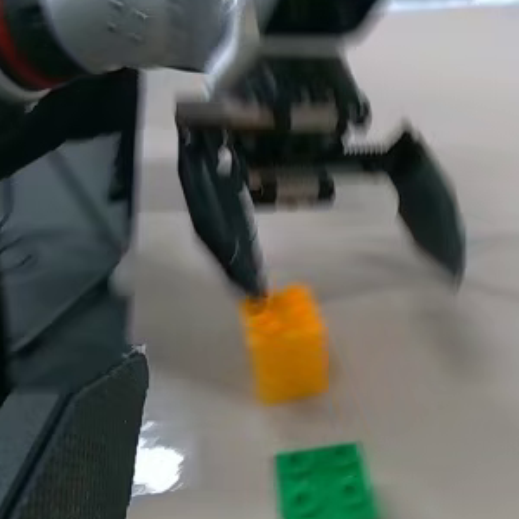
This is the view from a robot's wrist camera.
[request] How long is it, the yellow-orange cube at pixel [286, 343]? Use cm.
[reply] It comes to about 4.9cm.
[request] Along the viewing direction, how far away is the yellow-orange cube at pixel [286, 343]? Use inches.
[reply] That's 10.7in.
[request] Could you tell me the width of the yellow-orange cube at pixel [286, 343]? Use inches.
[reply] Around 1.2in across.
